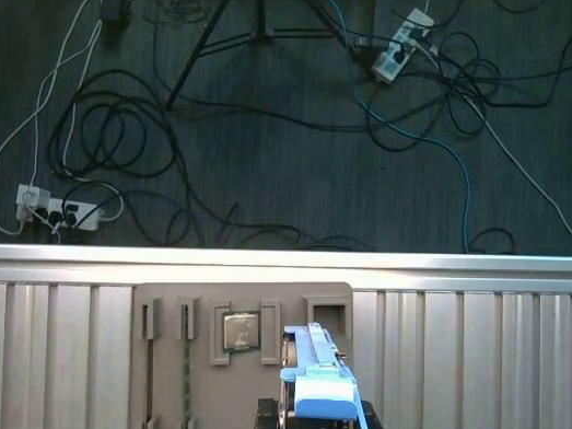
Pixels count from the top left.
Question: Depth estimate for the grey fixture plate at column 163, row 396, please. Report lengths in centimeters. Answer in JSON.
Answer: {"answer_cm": 40.5}

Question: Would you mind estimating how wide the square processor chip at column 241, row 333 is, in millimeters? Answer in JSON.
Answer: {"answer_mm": 33}

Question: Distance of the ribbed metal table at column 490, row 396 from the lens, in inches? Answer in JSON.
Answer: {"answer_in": 16.8}

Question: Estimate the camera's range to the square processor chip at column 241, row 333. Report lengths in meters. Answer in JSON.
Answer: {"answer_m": 0.403}

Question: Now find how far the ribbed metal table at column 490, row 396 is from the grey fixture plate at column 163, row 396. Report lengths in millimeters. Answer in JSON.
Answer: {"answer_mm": 319}

